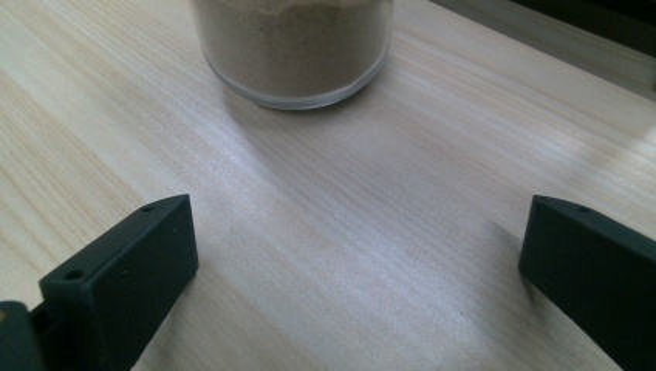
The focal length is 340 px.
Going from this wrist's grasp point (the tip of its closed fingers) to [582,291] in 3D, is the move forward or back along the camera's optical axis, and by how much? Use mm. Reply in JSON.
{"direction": "back", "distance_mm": 44}

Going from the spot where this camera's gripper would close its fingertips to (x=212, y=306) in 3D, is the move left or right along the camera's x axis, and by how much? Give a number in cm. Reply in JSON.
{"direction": "left", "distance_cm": 4.3}

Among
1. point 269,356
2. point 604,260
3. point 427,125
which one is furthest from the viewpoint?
point 427,125

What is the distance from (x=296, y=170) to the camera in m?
0.12

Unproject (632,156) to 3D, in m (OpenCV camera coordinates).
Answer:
(0.118, -0.011, 0.130)

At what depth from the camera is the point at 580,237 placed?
6.8 cm

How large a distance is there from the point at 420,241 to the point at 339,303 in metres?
0.03

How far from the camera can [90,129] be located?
0.13 metres

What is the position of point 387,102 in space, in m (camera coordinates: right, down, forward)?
(0.025, -0.035, 0.142)

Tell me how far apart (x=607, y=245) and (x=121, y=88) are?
0.17 meters

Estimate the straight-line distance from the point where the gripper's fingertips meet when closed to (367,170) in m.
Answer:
0.02

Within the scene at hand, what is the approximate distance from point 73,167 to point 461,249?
0.14m

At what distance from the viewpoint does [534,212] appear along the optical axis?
0.08m

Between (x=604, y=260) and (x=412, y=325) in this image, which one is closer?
(x=604, y=260)

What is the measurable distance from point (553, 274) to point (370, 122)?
3.27 inches

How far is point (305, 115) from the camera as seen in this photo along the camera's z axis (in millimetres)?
137

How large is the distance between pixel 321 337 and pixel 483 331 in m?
0.05

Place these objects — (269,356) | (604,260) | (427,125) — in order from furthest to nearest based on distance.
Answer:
(427,125)
(269,356)
(604,260)

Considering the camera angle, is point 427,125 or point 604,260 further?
point 427,125

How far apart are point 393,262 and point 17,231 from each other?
12.4cm

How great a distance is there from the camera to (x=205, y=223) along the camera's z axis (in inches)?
4.50

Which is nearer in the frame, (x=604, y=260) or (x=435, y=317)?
(x=604, y=260)

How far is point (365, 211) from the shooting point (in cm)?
11.8

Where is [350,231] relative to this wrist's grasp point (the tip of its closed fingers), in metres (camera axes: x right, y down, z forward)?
(-0.001, 0.009, 0.001)

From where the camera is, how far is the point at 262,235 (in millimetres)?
112

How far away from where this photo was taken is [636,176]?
125 millimetres

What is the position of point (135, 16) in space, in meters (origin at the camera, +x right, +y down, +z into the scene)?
(-0.093, -0.082, 0.162)
